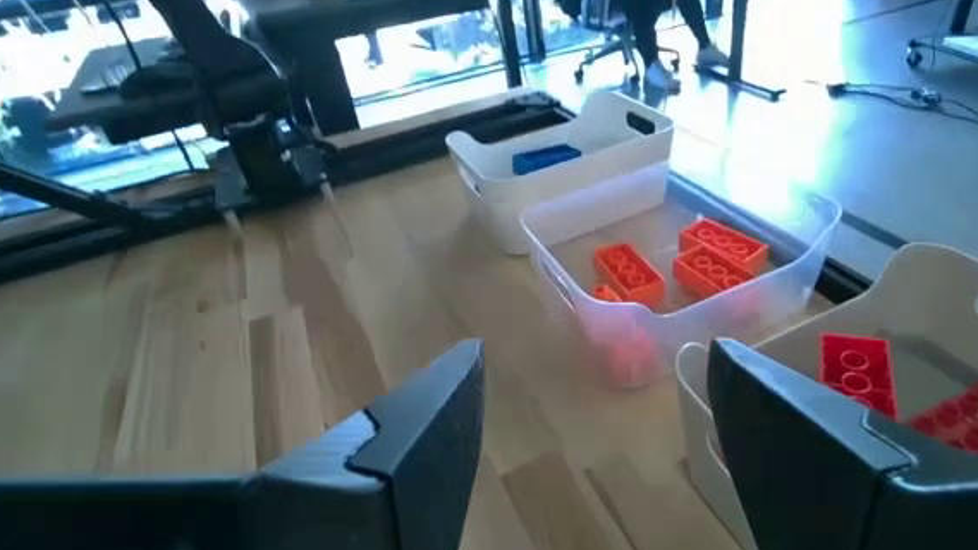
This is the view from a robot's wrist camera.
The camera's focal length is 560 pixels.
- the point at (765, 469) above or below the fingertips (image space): Below
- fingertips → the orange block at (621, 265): 337 millimetres
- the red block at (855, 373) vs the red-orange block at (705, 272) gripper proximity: The red block
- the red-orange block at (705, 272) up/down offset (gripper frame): Down 100 millimetres
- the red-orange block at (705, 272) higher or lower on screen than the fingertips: Higher
